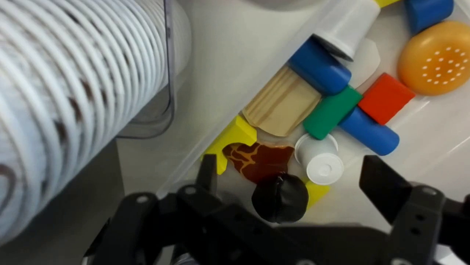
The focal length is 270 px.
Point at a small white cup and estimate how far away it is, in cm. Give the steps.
Location: (315, 154)
Endpoints: (312, 137), (326, 185)
Size in the image = √((326 - 312)² + (185 - 137)²) = 50 px
True size ≈ 5.4 cm
Distance = focal length · true size / size in the image = 270 · 5.4 / 50 = 29.2 cm
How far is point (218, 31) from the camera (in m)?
0.274
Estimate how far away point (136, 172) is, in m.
0.354
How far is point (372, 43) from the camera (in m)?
0.269
